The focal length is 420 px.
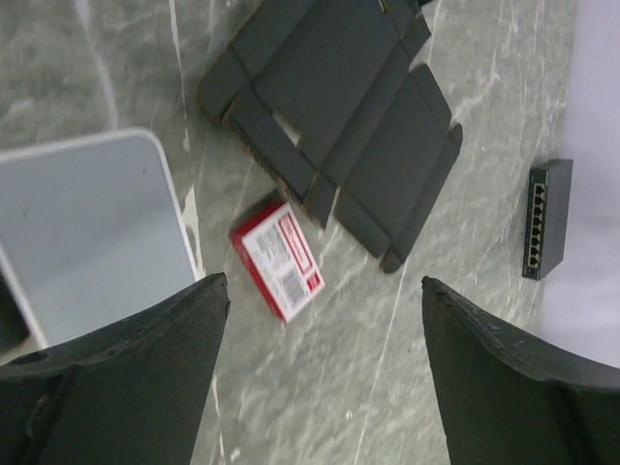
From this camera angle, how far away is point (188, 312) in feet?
0.381

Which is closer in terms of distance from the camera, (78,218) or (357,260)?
(78,218)

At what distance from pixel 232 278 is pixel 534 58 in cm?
46.5

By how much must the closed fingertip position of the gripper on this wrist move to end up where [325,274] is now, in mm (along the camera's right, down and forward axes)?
(7, 12, 157)

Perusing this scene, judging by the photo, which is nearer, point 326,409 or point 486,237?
point 326,409

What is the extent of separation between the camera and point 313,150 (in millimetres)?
275

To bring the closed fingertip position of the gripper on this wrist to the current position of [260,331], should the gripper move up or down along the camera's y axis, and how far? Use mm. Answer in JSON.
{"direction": "down", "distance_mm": 46}

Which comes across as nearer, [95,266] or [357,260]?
[95,266]

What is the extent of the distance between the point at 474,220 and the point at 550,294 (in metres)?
0.363

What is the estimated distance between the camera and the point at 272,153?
0.250 metres

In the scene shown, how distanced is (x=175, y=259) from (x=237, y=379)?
10.5cm

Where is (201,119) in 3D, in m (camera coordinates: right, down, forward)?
(-0.057, -0.059, 0.223)

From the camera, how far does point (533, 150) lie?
1.754 feet

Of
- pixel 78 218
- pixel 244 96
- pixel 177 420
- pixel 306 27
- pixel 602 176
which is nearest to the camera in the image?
pixel 177 420

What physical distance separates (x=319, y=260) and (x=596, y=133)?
57.6 cm

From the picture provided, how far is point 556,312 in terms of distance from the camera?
0.718 metres

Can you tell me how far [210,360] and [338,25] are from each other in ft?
0.731

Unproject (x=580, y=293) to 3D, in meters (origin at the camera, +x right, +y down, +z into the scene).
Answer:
(0.465, 0.104, 0.681)

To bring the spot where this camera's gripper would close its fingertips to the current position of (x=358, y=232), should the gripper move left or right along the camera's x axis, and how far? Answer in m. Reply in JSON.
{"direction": "right", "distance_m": 0.033}

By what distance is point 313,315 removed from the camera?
0.999 ft

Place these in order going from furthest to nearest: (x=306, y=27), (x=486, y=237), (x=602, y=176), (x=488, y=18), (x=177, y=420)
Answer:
(x=602, y=176)
(x=486, y=237)
(x=488, y=18)
(x=306, y=27)
(x=177, y=420)

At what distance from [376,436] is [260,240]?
10.06 inches

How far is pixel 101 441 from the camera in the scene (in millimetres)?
76

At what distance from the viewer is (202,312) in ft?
0.422

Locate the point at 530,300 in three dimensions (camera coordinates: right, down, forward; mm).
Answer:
(345, 107, 628)

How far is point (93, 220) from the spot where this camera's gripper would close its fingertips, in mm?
99

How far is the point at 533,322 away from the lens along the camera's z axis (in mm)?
656
